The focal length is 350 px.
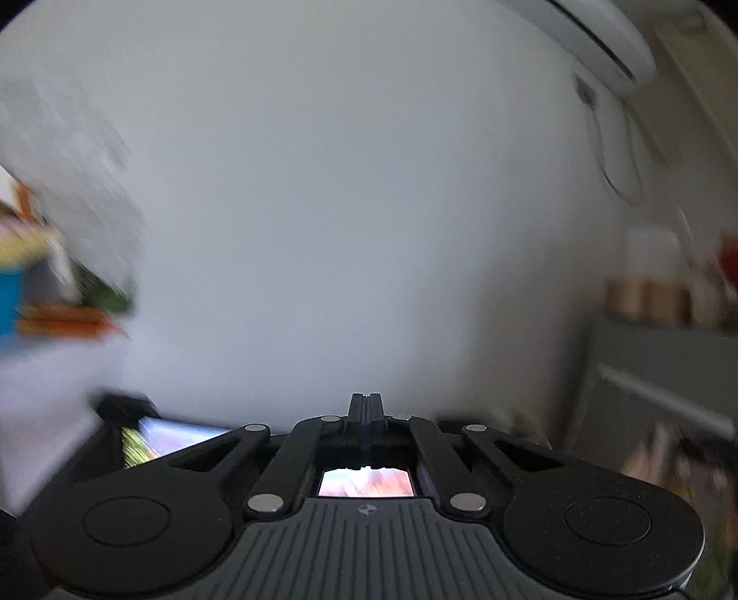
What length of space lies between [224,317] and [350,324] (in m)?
0.186

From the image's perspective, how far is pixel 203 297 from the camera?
44.0 centimetres

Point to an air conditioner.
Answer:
(595, 41)

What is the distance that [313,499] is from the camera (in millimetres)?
62

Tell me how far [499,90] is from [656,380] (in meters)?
0.631

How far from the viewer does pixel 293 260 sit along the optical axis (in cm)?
47.9

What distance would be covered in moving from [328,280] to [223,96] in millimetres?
332

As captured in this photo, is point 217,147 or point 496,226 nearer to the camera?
point 217,147

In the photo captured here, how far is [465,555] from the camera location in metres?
0.046

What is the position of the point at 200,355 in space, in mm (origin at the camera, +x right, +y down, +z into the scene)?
(-238, 44, 448)

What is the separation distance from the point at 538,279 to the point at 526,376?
0.199 m

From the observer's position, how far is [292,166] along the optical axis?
0.457 metres

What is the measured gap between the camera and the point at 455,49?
51.5 centimetres

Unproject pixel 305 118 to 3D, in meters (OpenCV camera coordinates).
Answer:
(-0.095, -0.310, 0.449)

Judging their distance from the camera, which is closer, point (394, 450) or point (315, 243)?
point (394, 450)

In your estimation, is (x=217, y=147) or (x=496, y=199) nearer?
(x=217, y=147)

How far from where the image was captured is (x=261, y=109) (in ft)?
1.388

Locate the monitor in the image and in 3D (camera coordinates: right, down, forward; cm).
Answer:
(180,438), at (-21.7, 13.1, 34.1)

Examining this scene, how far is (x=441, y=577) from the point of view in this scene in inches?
1.64
